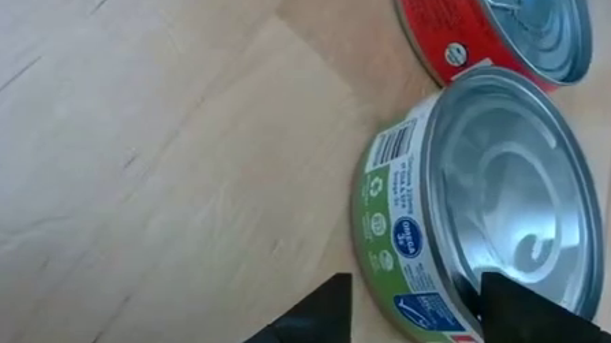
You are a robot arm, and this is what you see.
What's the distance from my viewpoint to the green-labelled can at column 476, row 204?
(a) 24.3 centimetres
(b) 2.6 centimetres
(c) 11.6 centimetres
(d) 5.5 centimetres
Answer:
(c) 11.6 centimetres
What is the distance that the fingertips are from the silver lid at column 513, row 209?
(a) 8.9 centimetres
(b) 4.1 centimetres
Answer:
(b) 4.1 centimetres
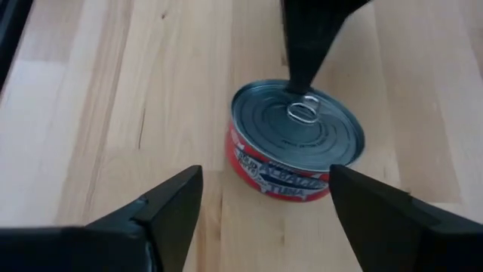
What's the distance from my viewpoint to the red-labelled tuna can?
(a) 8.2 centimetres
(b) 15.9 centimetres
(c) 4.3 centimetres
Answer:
(b) 15.9 centimetres
